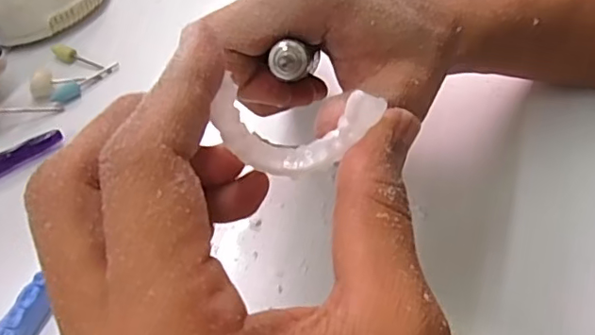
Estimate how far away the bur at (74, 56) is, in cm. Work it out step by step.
Endpoints: (51, 47), (102, 68)
Physical span ≈ 3.9 cm
Span in pixels = √((102 - 51)² + (68 - 47)²) = 55 px
Focal length ≈ 540 px
Depth = focal length × physical span / span in pixels = 540 × 3.9 / 55 = 38.3 cm
